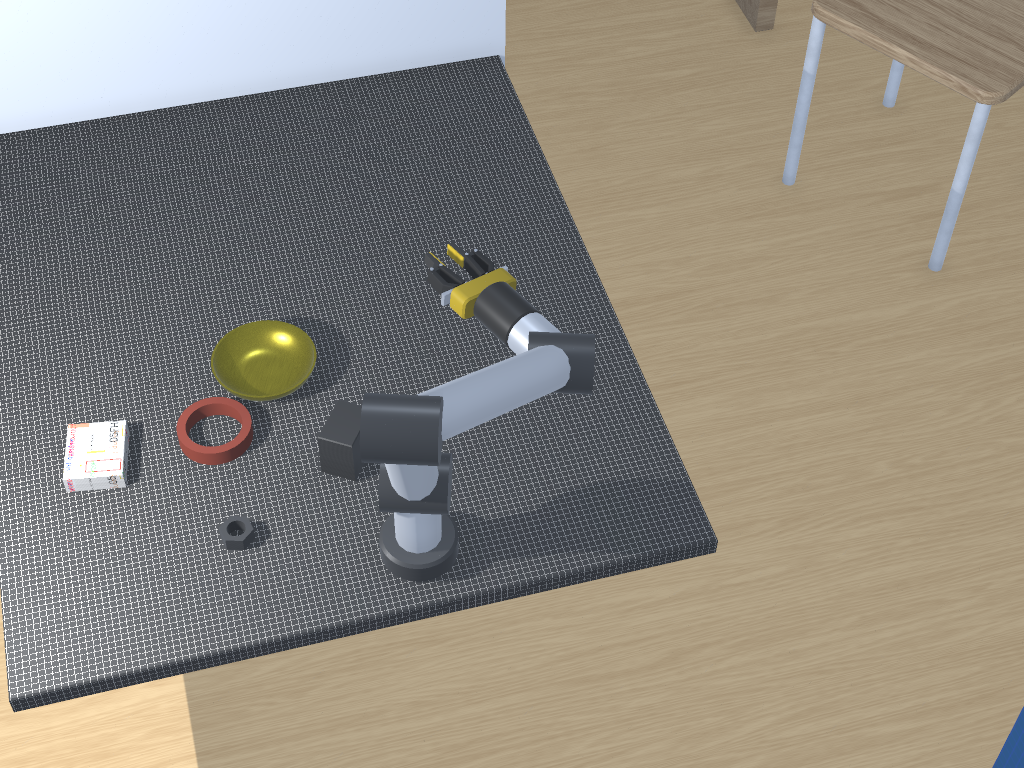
Please determine how far apart the block at (341, 442) and the bowl at (263, 360) are. Use feet. Leave out the unit. Answer: 0.8
Please determine how far apart the surface at (461, 444) and the box at (96, 456) are. Use feet. Leave out the unit. Answer: 1.6
Please determine how far apart the surface at (147, 291) and the surface at (334, 467) are. Use feet. Leave out the unit. Answer: 1.5
